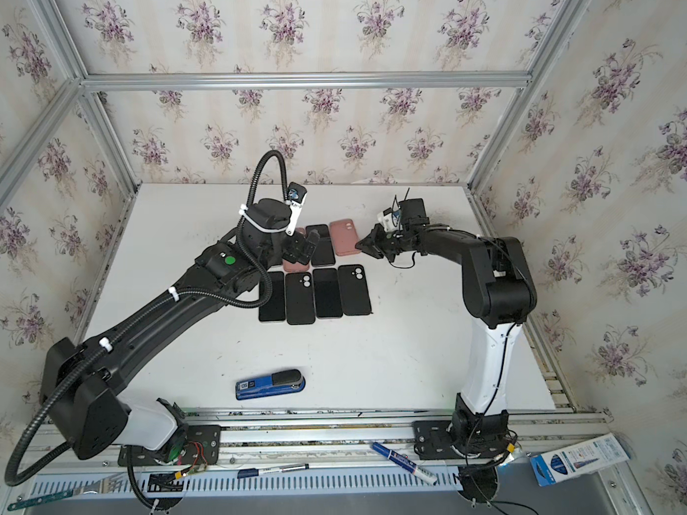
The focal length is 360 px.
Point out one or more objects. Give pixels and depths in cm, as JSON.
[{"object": "blue black stapler", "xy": [281, 381], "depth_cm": 78.3}, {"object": "aluminium rail base", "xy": [266, 433], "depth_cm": 76.2}]
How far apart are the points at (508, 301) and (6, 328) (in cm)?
93.8
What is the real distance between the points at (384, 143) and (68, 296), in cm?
102.1
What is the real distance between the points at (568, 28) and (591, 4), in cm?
5.9
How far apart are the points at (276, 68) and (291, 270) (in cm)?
56.8
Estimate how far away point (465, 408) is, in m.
0.67
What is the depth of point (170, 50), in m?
0.97
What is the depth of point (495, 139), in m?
1.14
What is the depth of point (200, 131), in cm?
114.6
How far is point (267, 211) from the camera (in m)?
0.56
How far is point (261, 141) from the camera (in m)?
1.18
